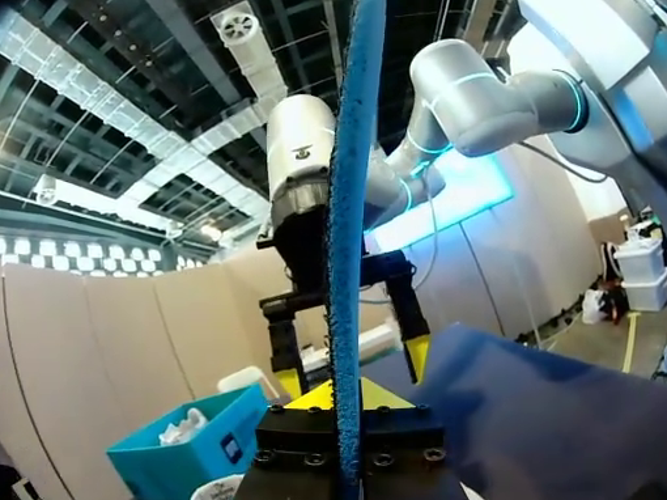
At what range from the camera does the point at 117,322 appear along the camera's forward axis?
1.616m

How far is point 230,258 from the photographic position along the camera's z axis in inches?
107.89

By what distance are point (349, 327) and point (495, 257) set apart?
229.0 cm

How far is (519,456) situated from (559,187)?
2.748 meters

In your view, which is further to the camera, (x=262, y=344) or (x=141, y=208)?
(x=141, y=208)

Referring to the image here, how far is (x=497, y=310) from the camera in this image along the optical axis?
191.9 centimetres

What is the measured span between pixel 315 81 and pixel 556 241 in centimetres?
468.4

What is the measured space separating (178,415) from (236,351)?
1925 millimetres

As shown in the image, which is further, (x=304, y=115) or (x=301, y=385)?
(x=304, y=115)

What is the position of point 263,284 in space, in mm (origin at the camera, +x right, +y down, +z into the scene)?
(-673, 324, 2583)

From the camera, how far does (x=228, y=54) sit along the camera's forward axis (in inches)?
127.19

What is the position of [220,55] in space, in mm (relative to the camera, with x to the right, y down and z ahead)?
(-1748, -2978, 3182)

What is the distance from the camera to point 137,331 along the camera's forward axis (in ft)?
5.857

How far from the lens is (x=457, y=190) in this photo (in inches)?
67.83

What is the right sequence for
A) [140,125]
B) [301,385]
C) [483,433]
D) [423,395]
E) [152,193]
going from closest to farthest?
[301,385]
[483,433]
[423,395]
[140,125]
[152,193]

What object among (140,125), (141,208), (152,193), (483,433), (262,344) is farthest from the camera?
(141,208)

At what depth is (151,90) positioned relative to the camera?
3219mm

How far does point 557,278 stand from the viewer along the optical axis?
187.6 centimetres

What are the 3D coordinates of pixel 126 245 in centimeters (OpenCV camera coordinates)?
(-512.7, -23.7, 543.4)

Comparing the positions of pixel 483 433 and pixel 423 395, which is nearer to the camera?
pixel 483 433

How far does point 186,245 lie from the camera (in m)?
6.890

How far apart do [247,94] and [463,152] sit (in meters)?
4.835

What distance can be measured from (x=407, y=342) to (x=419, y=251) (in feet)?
6.374
